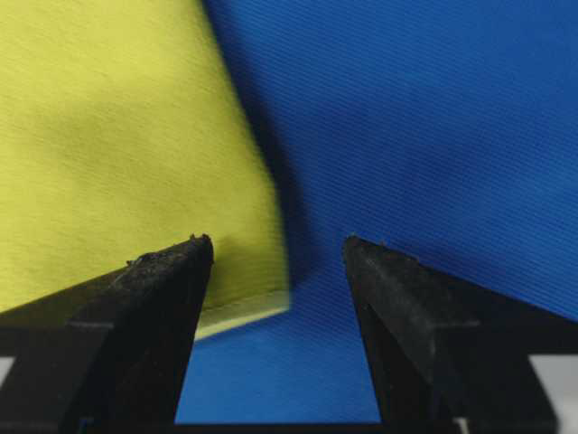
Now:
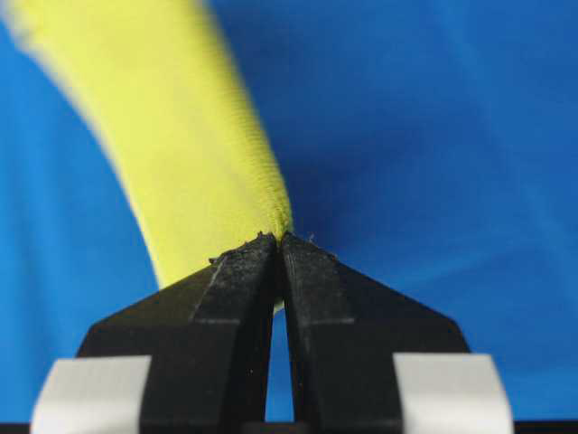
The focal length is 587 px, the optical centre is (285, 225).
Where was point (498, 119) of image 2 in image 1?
out of view
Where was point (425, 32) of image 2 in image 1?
out of view
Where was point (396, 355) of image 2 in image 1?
on the gripper
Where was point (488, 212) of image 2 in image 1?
out of view
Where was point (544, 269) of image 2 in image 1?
out of view
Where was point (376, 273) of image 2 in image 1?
[467, 188]
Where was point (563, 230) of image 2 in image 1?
out of view
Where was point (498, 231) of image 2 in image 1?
out of view
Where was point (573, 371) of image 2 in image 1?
out of view
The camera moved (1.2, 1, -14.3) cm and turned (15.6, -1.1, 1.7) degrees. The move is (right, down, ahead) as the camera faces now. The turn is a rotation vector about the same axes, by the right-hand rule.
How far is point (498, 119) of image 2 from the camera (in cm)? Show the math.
Match in image 1: out of view, so can't triangulate
Estimated depth ~ 34.0 cm
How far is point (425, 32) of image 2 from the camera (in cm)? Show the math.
Match in image 1: out of view, so can't triangulate
Estimated depth ~ 36.4 cm
